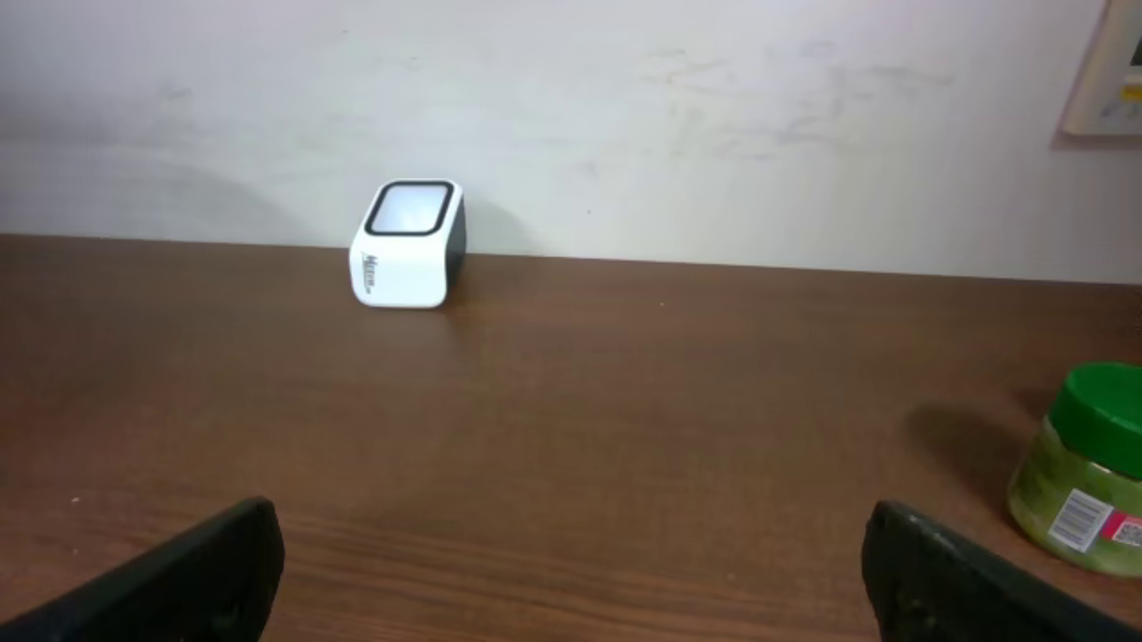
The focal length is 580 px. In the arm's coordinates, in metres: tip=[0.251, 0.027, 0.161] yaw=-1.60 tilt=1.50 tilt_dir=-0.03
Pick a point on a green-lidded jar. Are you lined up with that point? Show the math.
Green-lidded jar: pixel (1085, 468)
Going straight down, the gripper lands: below the image
Gap right in the image ≈ 0.235 m
Gap up in the image ≈ 0.135 m
Image right, in the arm's axes = (cos(yaw), sin(yaw)) = (cos(-1.60), sin(-1.60)) = (-0.029, -1.000)
Image up, in the arm's axes = (-sin(yaw), cos(yaw)) = (1.000, -0.029)
Move = gap right × image right + gap up × image up = 0.235 × (-0.029, -1.000) + 0.135 × (1.000, -0.029) = (0.128, -0.239) m
Goal = tip + move = (0.251, 0.027) + (0.128, -0.239) = (0.379, -0.212) m
Length of the move = √(0.128² + (-0.239)²) = 0.271 m
Lined up (within 0.02 m)? 0.271 ≥ 0.02, so no
